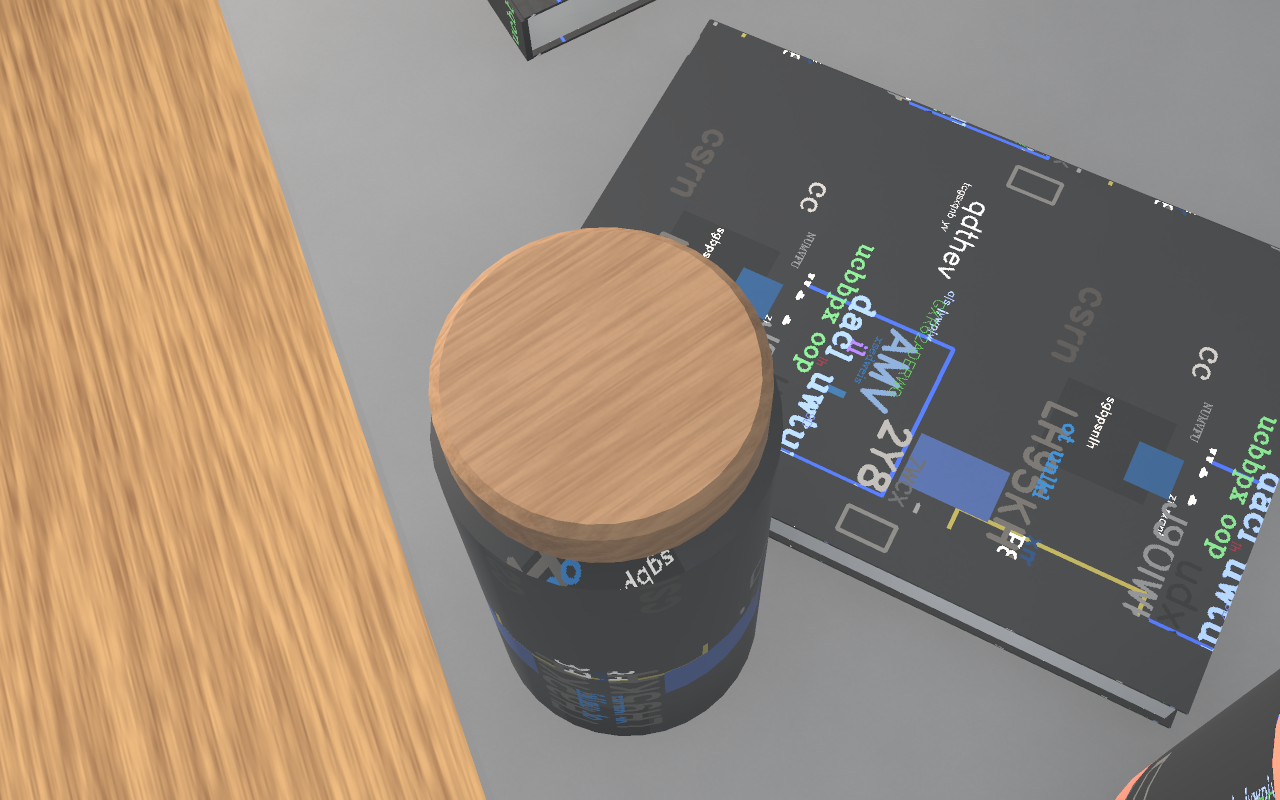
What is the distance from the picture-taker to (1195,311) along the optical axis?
0.395 meters

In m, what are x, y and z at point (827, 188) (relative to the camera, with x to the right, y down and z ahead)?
(0.050, -0.056, 0.413)

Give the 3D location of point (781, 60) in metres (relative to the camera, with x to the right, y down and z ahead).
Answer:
(0.039, -0.094, 0.431)

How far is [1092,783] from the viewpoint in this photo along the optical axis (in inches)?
14.29

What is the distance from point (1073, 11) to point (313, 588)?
3.452ft

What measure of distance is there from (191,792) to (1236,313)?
111.2cm

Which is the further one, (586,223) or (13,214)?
(13,214)

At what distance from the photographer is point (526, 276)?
263mm

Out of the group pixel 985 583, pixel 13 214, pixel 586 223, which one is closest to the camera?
pixel 985 583

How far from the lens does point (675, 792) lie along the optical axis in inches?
14.36

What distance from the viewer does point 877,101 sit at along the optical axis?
424 mm

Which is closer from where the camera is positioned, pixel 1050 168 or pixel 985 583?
pixel 985 583

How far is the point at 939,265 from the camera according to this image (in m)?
0.403

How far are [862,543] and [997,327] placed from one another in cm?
6.8

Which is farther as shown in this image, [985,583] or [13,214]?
[13,214]

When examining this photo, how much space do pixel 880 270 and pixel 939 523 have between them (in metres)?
0.070

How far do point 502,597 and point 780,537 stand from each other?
11.5 centimetres

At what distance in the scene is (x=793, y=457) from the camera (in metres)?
0.382

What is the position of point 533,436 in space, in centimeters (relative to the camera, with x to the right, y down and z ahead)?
(-1.7, 0.6, 25.1)

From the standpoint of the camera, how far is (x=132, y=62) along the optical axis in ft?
5.314

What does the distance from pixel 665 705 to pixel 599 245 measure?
0.399 ft

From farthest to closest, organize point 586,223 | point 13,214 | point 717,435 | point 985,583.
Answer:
point 13,214 → point 586,223 → point 985,583 → point 717,435

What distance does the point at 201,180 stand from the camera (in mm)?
1558
